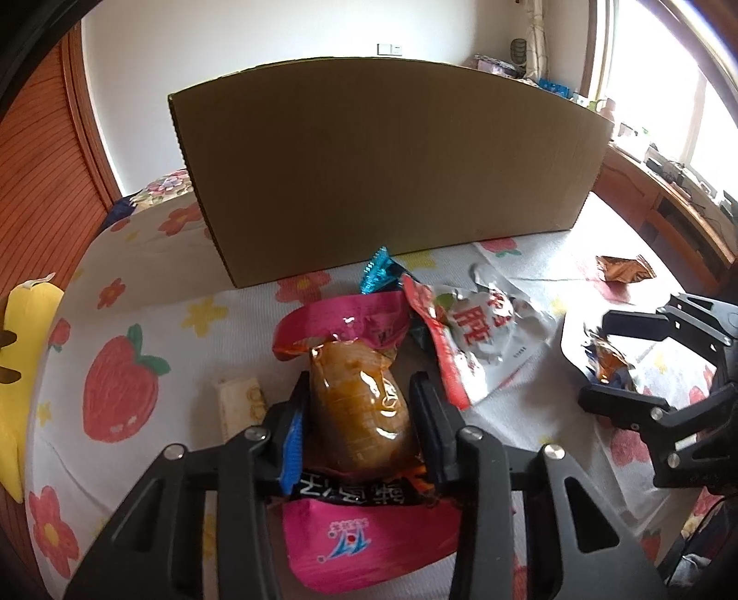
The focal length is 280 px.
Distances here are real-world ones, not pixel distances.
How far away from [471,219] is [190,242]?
0.219 m

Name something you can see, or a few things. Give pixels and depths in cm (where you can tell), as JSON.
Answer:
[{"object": "small beige bar", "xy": [240, 397], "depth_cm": 10.8}, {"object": "yellow plush", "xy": [23, 369]}, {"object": "flowered bed cover", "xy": [139, 323], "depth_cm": 14.6}, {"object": "pink snack pack", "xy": [360, 402], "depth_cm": 8.9}, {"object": "tall cardboard box", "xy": [383, 162], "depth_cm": 12.7}]

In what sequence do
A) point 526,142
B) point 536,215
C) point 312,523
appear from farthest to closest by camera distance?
point 536,215
point 526,142
point 312,523

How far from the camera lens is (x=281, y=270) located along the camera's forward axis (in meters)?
0.164

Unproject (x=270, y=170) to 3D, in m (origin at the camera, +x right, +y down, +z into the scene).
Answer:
(-0.044, -0.062, 0.113)

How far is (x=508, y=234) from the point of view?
0.200 m

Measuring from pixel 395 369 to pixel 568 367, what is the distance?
102mm

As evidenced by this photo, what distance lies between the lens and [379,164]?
12.7 cm

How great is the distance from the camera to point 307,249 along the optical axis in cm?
15.7

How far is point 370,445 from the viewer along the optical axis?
0.084 meters

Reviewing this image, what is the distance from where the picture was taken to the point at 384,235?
0.166 meters

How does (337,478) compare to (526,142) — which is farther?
(526,142)

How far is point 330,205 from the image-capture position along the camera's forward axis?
13.9 cm

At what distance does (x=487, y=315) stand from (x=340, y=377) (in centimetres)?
8.3

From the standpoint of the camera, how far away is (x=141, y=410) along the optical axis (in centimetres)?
10.9

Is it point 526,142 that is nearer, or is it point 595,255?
point 526,142

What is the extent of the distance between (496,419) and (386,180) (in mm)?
129

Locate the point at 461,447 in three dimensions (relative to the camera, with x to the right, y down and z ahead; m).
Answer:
(0.027, 0.041, 0.071)
